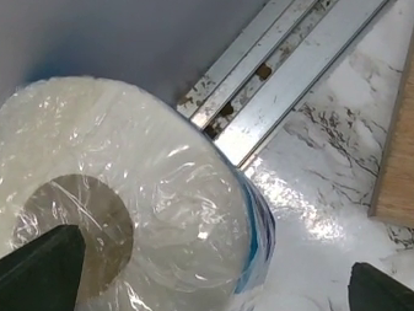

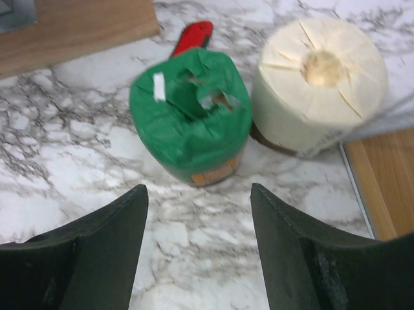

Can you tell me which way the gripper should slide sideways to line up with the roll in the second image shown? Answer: Right.
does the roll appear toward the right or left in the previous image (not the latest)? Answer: Left.
